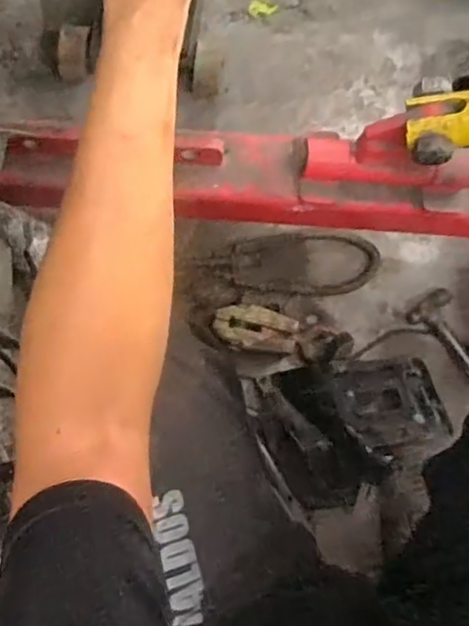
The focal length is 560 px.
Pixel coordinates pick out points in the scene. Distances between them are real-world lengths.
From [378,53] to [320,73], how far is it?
4.46 inches

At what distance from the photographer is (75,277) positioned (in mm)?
292

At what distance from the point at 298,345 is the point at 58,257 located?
0.600m

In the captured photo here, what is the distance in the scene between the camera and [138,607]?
0.268 meters

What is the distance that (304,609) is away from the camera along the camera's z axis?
0.567 meters

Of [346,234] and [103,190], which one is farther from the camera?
[346,234]

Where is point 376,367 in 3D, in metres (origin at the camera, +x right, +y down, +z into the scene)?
(0.198, 0.072, 0.856)

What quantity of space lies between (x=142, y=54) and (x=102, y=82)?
2.5 cm

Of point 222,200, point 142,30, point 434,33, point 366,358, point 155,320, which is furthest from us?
point 434,33

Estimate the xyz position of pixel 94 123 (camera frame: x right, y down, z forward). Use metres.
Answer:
(-0.071, -0.096, 0.270)

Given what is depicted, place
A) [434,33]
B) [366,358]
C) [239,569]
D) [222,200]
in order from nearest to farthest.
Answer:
[239,569] → [222,200] → [366,358] → [434,33]

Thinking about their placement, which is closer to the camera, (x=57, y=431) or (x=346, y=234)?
(x=57, y=431)

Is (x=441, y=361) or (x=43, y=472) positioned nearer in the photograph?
(x=43, y=472)

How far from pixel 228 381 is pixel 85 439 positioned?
364 mm

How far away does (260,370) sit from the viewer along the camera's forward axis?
2.834 feet

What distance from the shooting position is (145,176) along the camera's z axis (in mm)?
287

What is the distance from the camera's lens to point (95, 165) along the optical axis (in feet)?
0.903

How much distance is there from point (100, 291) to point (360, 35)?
86.7 cm

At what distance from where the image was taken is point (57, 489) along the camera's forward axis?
300 mm

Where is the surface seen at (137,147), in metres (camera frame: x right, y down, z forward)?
(-0.050, -0.084, 0.276)

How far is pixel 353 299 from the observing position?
2.952ft

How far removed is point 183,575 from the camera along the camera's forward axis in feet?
1.813

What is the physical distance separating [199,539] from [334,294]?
44.7cm
